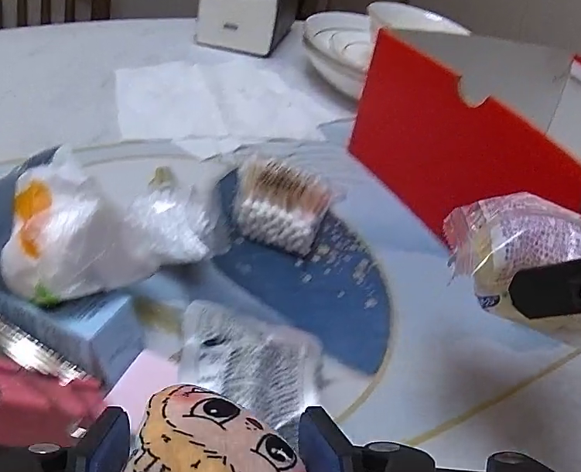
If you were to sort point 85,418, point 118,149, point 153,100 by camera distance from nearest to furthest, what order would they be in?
point 85,418, point 118,149, point 153,100

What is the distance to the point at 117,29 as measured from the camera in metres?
0.618

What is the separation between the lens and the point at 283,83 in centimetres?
55.7

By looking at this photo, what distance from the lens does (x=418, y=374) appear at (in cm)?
29.4

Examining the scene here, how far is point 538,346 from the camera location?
33.2cm

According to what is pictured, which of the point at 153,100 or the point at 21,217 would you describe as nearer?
the point at 21,217

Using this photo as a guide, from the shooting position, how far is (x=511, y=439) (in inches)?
10.67

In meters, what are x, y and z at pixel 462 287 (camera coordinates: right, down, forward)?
(0.111, 0.031, 0.361)

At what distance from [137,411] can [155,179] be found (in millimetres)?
198

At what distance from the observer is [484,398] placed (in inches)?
11.40

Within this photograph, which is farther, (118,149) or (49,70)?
(49,70)

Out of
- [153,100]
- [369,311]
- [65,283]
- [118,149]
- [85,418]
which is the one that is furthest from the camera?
[153,100]

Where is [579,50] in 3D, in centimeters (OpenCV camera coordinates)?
(110.4, -70.7, 192.3)

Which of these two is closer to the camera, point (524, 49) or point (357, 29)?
point (524, 49)

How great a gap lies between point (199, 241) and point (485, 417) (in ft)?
0.581

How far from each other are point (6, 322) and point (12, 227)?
0.048 meters

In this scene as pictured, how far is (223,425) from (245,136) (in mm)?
344

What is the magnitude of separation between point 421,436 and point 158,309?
0.147m

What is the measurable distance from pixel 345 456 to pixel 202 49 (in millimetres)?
560

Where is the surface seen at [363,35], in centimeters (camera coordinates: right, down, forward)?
(8.5, -22.3, 62.0)

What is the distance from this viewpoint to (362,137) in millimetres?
453

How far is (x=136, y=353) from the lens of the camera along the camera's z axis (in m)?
0.252

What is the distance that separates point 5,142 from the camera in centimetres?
39.2
